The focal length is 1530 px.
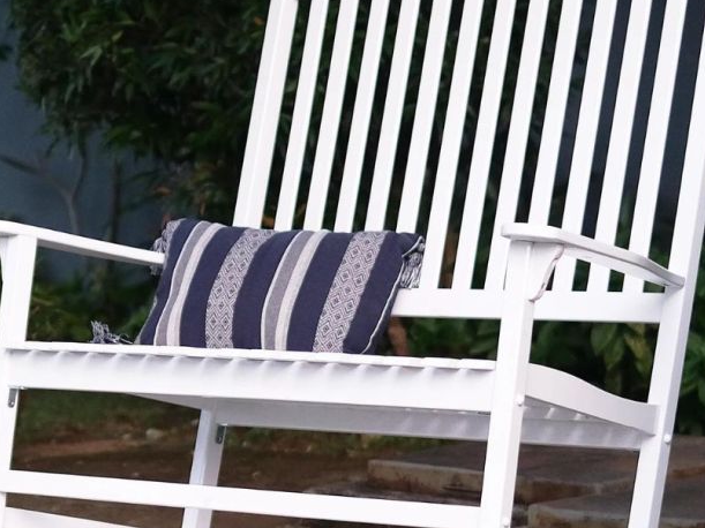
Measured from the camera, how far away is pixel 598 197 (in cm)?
473

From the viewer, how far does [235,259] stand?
2408 millimetres

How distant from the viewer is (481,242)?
4481 mm

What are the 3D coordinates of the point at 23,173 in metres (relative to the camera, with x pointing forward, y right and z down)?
(5.69, -1.22, -0.34)

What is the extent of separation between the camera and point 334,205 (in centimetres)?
427

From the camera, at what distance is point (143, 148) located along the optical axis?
442cm

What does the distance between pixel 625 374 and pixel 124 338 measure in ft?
6.94

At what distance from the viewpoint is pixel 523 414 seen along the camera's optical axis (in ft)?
6.57

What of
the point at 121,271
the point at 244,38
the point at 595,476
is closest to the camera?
the point at 595,476

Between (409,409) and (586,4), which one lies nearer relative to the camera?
(409,409)

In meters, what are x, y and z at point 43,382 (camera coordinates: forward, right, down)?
(2.21, -0.45, 0.17)

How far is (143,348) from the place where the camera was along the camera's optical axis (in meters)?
2.10

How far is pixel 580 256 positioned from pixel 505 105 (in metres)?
2.12

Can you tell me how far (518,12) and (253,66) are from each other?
0.76 metres

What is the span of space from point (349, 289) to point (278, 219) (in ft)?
1.28

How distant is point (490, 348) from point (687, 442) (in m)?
0.90

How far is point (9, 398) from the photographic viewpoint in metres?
2.26

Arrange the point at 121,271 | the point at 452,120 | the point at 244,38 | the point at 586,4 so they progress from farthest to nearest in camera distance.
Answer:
the point at 121,271, the point at 586,4, the point at 244,38, the point at 452,120

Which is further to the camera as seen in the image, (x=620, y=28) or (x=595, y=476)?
(x=620, y=28)

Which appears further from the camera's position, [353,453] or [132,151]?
[132,151]

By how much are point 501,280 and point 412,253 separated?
15 cm

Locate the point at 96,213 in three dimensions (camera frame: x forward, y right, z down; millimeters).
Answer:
(5601, -936, -183)

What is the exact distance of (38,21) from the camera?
14.1 feet
